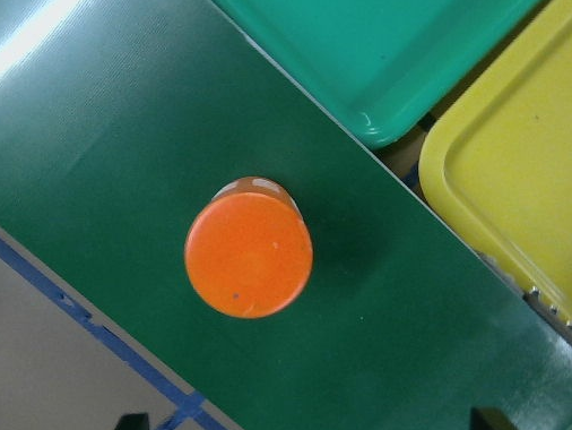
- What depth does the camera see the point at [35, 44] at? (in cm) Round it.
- 24 centimeters from the camera.
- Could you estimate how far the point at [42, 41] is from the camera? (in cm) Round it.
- Looks like 24 centimeters.
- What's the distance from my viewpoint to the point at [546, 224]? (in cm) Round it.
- I'd say 34 centimeters.
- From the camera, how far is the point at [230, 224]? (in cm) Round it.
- About 18 centimeters.
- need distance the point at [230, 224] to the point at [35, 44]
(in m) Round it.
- approx 0.14 meters
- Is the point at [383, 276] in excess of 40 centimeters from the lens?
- no
